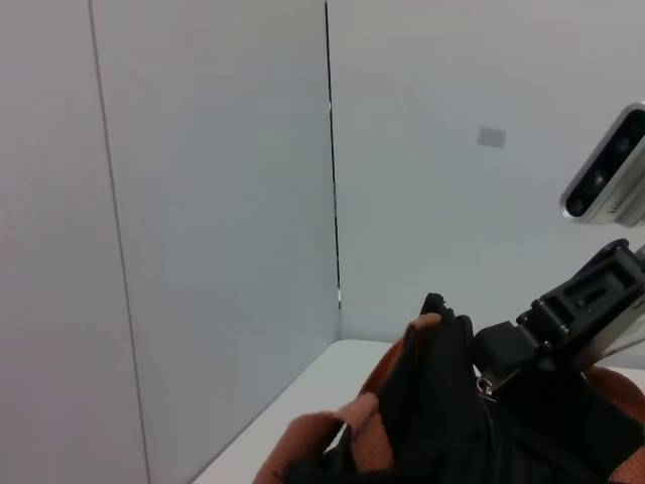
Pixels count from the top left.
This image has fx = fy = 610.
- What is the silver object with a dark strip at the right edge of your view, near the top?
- a camera device with several lenses
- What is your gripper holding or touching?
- black and orange-brown fabric
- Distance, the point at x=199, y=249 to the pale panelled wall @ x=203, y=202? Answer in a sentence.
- The straight-line distance between the point at x=199, y=249 and the pale panelled wall @ x=203, y=202 is 4.2 centimetres.
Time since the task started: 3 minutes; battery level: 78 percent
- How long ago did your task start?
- The task started 3 minutes ago.
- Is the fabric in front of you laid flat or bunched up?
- The fabric is bunched up.
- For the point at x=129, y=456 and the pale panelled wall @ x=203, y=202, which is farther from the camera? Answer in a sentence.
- Of the two, the point at x=129, y=456 and the pale panelled wall @ x=203, y=202, the farther is the pale panelled wall @ x=203, y=202.
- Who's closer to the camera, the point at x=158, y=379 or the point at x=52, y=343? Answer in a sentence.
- Measured from the camera, the closer of the point at x=158, y=379 and the point at x=52, y=343 is the point at x=52, y=343.
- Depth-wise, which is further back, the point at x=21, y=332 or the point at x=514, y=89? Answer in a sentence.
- In this photo, of the point at x=21, y=332 and the point at x=514, y=89, the more distant one is the point at x=514, y=89.
